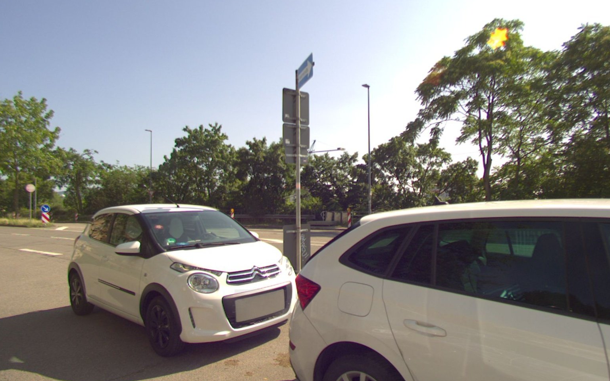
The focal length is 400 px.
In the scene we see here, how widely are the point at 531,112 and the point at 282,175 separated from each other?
67.4 feet

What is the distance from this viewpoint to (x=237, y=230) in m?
5.07

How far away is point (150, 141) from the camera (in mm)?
45089

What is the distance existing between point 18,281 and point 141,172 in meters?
50.6

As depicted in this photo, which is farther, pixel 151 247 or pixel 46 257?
pixel 46 257

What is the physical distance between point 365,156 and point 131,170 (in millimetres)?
33265

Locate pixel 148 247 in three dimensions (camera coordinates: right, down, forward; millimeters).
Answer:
(-2082, 746, 5265)

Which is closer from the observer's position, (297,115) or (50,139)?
(297,115)

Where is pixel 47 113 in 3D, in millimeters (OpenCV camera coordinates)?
(-23805, -6893, 36968)

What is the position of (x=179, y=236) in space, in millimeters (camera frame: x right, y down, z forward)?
(-1826, 656, 5745)

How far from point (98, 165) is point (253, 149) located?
34693mm

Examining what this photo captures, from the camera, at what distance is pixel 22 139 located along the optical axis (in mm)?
34471

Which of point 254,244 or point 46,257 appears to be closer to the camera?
point 254,244

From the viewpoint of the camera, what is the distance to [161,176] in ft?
150

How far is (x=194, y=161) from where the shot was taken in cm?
4264

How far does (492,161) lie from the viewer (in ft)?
89.4

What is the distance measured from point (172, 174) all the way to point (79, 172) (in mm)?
17827

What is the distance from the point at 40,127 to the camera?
36.0 m

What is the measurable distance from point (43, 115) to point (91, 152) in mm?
22556

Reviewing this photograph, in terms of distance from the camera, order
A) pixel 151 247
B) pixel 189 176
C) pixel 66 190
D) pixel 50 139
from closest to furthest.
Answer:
1. pixel 151 247
2. pixel 50 139
3. pixel 189 176
4. pixel 66 190

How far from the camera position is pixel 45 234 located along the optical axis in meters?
24.9

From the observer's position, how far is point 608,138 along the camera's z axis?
81.6 ft

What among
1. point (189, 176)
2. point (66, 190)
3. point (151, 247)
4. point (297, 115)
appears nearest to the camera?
point (151, 247)
